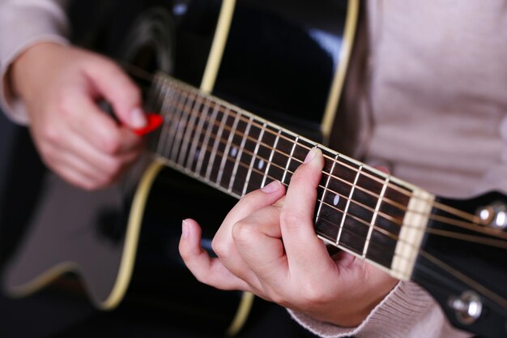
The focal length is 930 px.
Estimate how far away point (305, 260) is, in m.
1.053
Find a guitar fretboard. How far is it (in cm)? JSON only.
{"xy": [273, 157], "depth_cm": 109.8}
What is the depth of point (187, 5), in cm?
156.2
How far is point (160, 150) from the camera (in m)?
1.477
